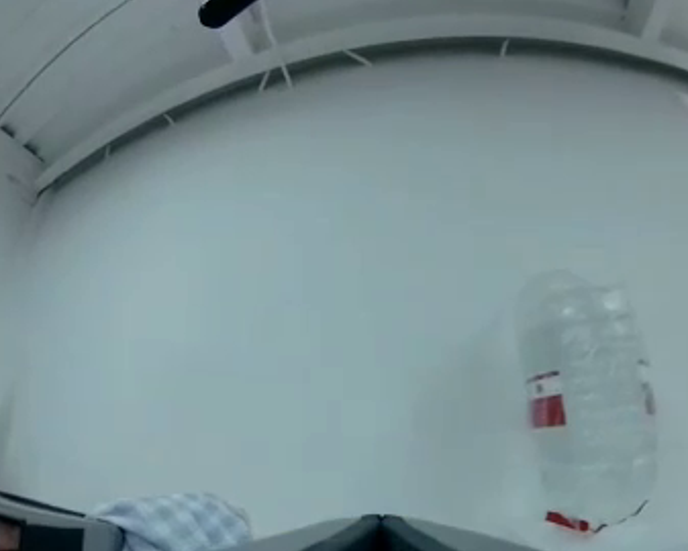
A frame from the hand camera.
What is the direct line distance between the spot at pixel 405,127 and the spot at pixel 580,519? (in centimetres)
Around 130.7 centimetres, point to point.
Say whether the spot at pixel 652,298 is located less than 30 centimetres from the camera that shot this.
no
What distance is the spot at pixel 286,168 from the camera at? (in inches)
I'd estimate 48.1 inches.
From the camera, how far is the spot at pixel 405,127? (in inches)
I'd estimate 46.4 inches.
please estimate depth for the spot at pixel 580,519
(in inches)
It's 12.8 inches away.
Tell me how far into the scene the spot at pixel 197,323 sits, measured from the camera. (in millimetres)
I'd estimate 986 millimetres.
